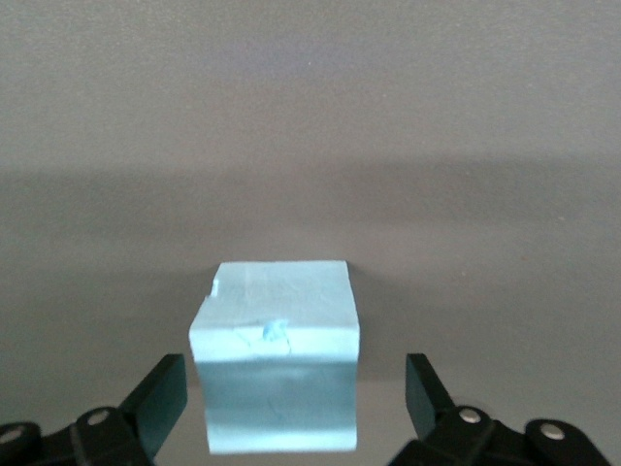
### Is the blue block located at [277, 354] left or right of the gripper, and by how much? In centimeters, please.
Left: 0.2 cm

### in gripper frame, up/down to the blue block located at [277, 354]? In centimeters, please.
Up: 1.9 cm

